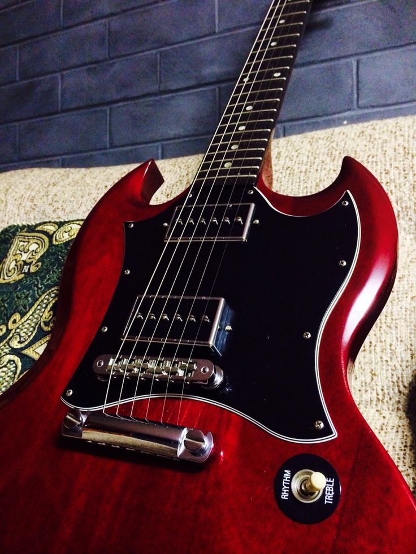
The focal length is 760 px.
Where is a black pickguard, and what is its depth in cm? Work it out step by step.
Location: (256, 302)
Edge pixels: (62, 397), (351, 266)
Size in the image = √((351 − 62)² + (397 − 266)²) = 317 px
Real size ≈ 25.1 cm
Depth = focal length × real size / size in the image = 760 × 25.1 / 317 = 60.2 cm
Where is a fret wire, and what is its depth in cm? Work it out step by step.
Location: (248, 131)
Edge pixels: (222, 133), (271, 130)
Size in the image = √((271 − 222)² + (133 − 130)²) = 49 px
Real size ≈ 5.0 cm
Depth = focal length × real size / size in the image = 760 × 5.0 / 49 = 77.6 cm
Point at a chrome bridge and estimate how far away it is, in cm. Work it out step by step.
Location: (139, 435)
Edge pixels: (63, 422), (211, 449)
Size in the image = √((211 − 63)² + (449 − 422)²) = 150 px
Real size ≈ 10.5 cm
Depth = focal length × real size / size in the image = 760 × 10.5 / 150 = 53.2 cm
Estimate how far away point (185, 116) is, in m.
1.14
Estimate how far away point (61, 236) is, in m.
0.85
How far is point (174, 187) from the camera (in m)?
0.91
